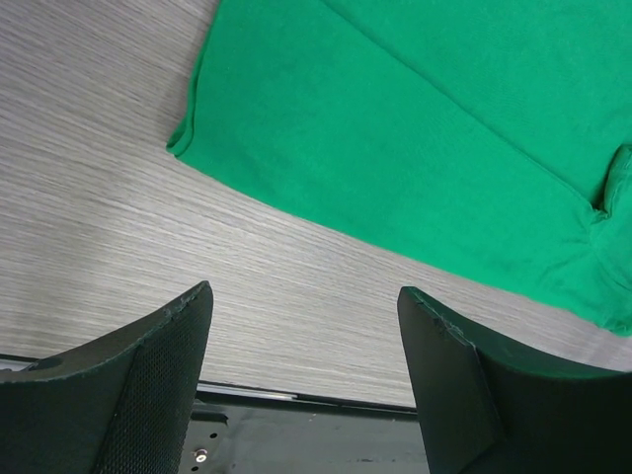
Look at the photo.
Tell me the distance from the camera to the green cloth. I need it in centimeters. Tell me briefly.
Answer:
29.7 cm, roughly.
